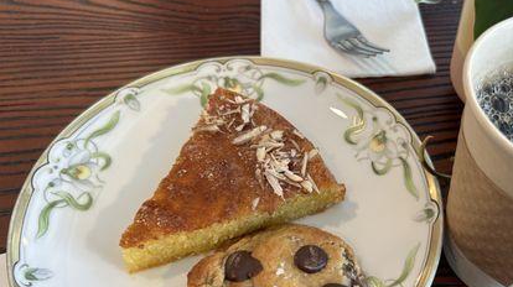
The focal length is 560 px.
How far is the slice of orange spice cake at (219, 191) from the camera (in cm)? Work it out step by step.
Edges: (122, 260), (344, 185)
Physical size ≈ 12.6 cm
Size in the image = √((344 - 122)² + (260 - 185)²) = 234 px
Distance = focal length × physical size / size in the image = 560 × 12.6 / 234 = 30.2 cm
